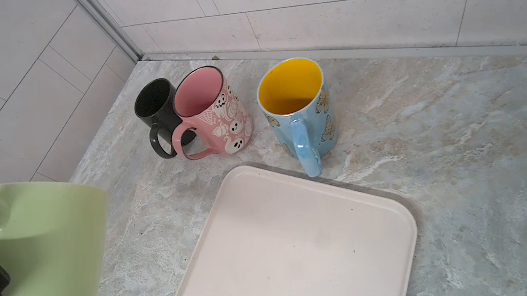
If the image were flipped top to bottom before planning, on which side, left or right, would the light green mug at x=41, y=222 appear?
left

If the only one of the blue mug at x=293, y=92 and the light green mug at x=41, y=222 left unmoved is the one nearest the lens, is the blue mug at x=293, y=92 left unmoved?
no

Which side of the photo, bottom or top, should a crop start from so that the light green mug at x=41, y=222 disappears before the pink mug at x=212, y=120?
bottom

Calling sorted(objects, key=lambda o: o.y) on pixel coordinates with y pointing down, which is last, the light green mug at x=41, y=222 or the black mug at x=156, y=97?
the light green mug

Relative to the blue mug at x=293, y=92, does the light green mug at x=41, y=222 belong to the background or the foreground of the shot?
the foreground

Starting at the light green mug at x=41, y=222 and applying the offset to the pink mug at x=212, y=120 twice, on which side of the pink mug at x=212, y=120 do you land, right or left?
right

